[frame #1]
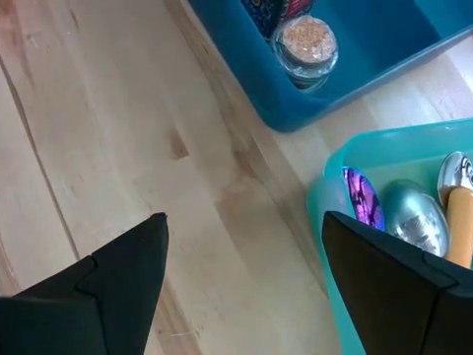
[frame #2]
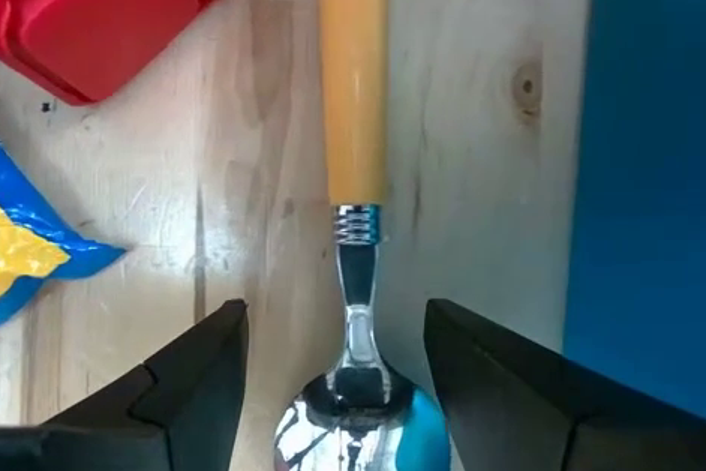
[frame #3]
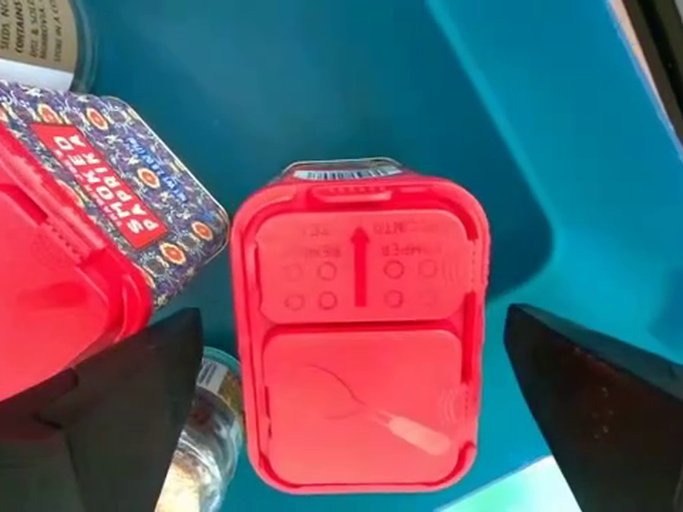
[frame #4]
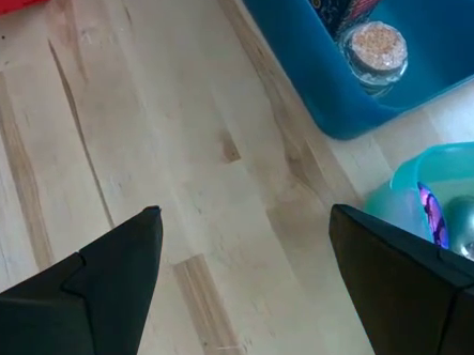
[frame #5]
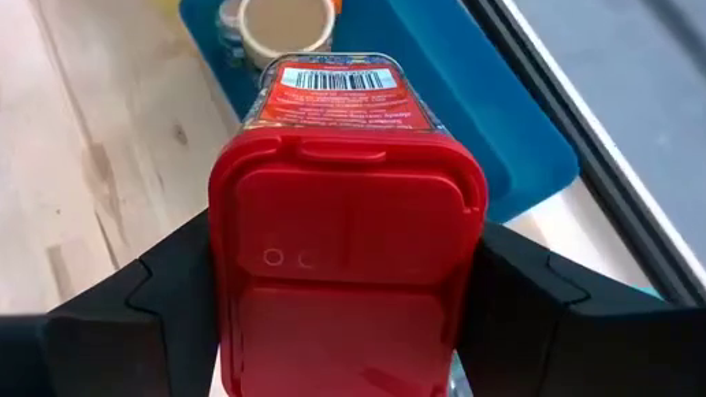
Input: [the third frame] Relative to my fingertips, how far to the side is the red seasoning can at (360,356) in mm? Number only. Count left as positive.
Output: 3
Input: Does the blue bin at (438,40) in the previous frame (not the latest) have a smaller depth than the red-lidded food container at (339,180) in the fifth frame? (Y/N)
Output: N
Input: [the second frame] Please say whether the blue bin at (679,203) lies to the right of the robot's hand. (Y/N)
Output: Y
